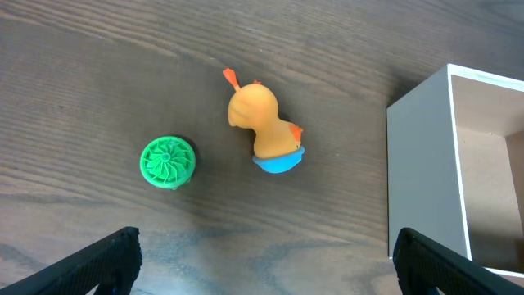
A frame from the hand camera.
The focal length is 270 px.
### Would light from a torch held at the green round toy at (168, 161) have to travel left or right across the picture to reach the orange duck toy at (254, 105)?
Right.

### Would pulling the green round toy at (168, 161) toward the orange duck toy at (254, 105) mean dragging it to the right in the image?
Yes.

